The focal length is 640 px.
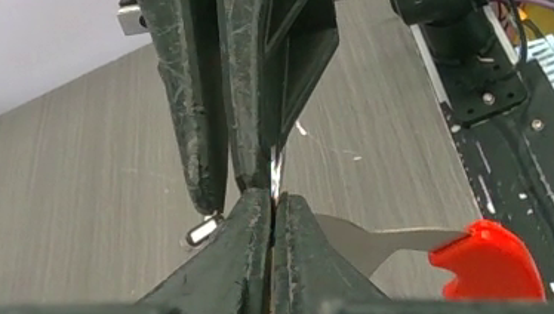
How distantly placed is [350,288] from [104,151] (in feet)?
2.661

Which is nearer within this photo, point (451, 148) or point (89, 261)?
point (451, 148)

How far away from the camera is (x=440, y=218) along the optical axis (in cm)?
58.2

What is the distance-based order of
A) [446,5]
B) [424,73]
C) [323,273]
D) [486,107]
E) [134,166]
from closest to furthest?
[323,273] < [446,5] < [486,107] < [424,73] < [134,166]

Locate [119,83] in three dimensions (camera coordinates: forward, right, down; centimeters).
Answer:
(93.8, -23.2, -10.8)

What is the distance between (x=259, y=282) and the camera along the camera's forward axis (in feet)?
0.311

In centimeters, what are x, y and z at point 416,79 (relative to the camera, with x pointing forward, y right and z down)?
(68.6, 15.0, -8.4)

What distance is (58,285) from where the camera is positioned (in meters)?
0.757

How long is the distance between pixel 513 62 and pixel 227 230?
0.578 m

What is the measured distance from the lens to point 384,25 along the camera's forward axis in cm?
75.5

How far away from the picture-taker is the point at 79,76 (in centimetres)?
103.6

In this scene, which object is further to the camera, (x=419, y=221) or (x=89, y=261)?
(x=89, y=261)

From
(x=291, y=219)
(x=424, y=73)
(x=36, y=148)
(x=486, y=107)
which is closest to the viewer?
(x=291, y=219)

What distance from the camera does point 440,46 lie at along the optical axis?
2.125ft

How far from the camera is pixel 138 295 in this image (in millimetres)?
694

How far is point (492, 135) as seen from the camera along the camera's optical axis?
602 millimetres

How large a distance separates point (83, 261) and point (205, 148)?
2.149 ft

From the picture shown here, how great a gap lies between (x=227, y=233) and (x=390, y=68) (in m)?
0.624

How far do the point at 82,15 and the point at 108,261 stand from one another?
15.86 inches

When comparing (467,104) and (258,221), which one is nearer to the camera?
(258,221)

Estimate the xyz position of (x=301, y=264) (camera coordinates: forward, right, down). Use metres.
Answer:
(0.098, 0.004, 0.016)

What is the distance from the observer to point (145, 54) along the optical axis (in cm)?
94.9

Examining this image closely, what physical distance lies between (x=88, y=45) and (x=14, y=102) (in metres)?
0.187
